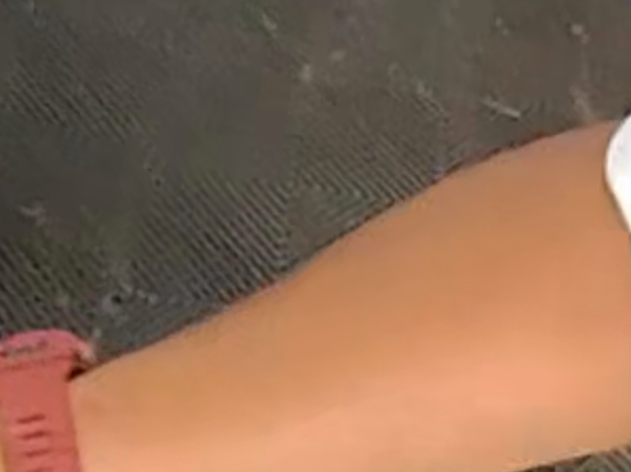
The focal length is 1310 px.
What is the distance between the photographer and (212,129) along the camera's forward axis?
5.879 ft

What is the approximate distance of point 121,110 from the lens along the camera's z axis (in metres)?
1.767

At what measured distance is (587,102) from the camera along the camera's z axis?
1.814 metres

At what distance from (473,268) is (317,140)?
4.726 feet

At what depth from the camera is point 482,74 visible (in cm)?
192.0

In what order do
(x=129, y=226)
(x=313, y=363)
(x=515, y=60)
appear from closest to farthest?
(x=313, y=363) → (x=129, y=226) → (x=515, y=60)

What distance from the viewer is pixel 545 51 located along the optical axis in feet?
6.468

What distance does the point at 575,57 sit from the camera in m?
1.980

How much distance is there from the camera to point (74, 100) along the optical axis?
69.09 inches

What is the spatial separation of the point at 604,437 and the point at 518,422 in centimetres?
3.2

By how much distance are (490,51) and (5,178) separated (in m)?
0.743

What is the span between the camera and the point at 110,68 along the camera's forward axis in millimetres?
1780

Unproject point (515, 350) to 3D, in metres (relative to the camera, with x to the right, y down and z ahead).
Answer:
(0.059, 0.034, 0.390)

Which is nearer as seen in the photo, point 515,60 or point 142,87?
point 142,87

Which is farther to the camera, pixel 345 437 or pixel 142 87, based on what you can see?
pixel 142 87

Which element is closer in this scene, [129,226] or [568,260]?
[568,260]

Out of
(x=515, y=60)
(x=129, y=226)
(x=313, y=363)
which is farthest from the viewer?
(x=515, y=60)

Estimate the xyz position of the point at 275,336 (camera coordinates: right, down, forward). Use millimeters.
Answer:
(-12, 30, 392)

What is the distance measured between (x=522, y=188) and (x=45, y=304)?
134.0cm

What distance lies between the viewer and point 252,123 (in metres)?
1.811

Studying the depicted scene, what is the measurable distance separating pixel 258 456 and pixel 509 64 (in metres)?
1.616

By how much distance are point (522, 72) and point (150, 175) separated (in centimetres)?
58.6

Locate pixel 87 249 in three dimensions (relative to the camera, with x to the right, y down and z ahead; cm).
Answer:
(-29.8, 1.8, 170.4)
